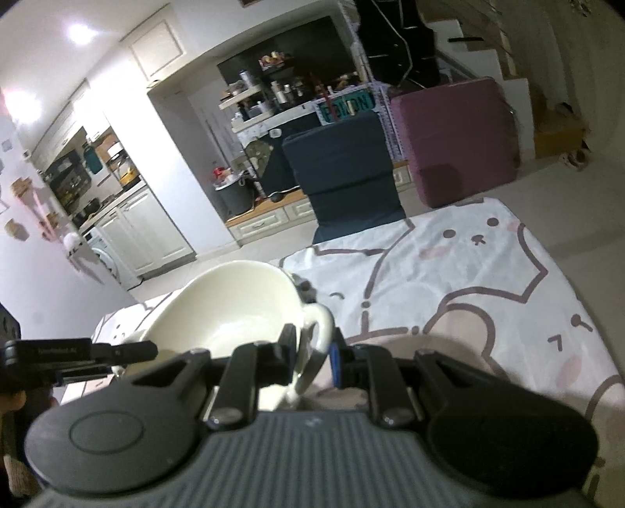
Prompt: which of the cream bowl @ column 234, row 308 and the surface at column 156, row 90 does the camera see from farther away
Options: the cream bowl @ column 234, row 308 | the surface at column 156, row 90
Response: the surface at column 156, row 90

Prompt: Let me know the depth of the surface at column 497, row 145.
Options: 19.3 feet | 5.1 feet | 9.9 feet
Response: 5.1 feet

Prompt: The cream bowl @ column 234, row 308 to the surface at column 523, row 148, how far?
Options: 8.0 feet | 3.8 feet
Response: 8.0 feet

